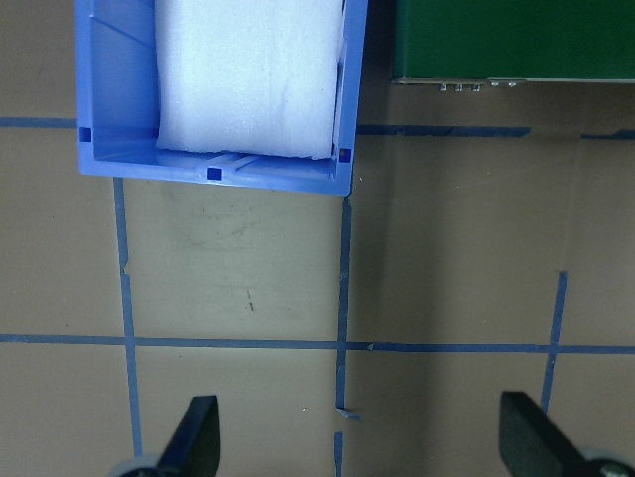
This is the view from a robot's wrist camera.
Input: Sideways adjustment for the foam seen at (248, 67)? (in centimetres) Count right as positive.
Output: -8.0
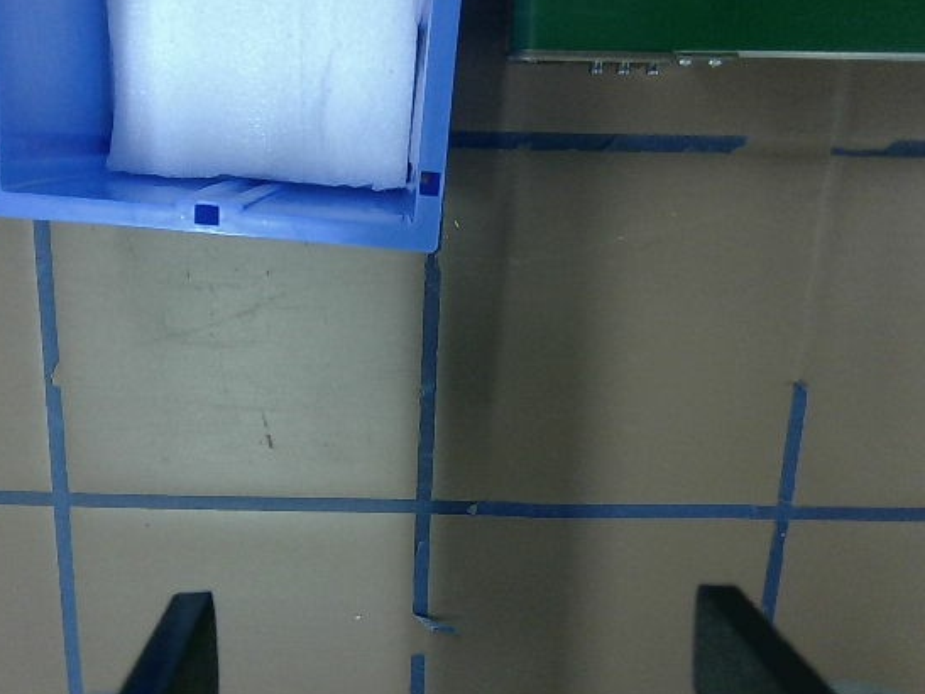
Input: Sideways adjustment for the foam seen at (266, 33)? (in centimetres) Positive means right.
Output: -8.0
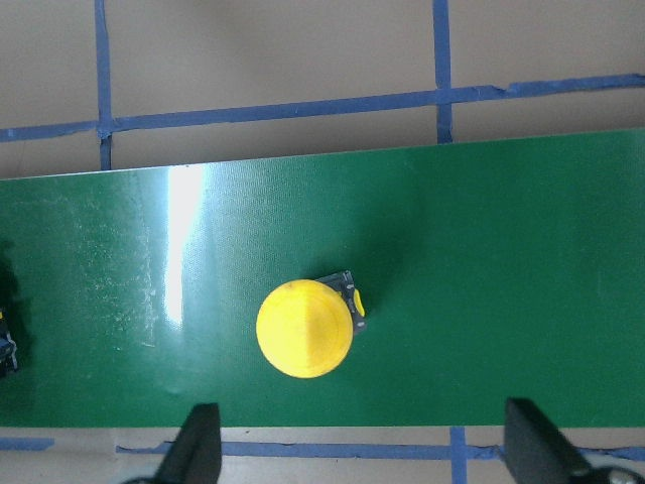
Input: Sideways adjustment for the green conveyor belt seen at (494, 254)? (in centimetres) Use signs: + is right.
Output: 7.6
